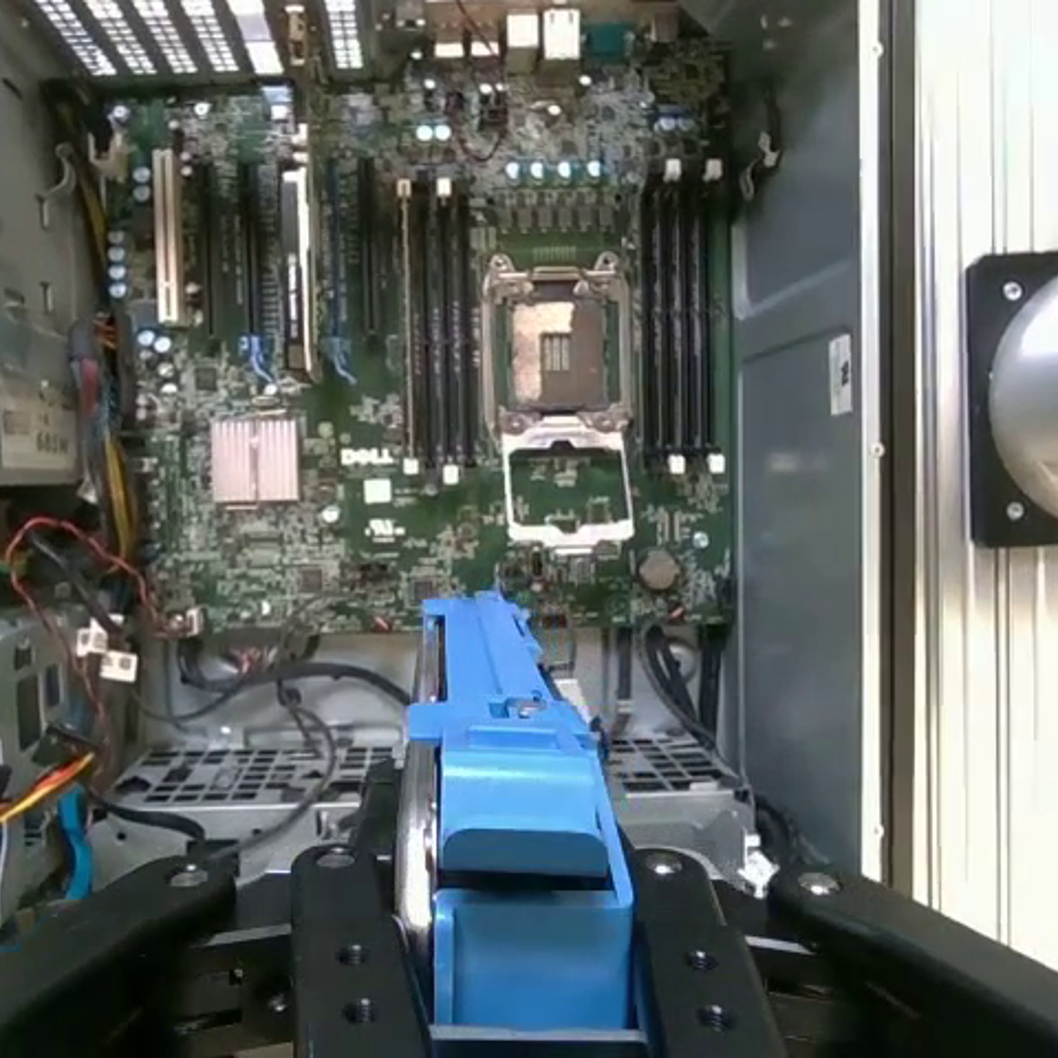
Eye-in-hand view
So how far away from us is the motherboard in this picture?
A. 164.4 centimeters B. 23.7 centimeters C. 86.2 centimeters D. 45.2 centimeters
D. 45.2 centimeters
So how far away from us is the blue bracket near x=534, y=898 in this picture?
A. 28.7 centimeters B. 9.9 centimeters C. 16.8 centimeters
B. 9.9 centimeters
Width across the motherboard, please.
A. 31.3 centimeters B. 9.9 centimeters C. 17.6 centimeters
A. 31.3 centimeters
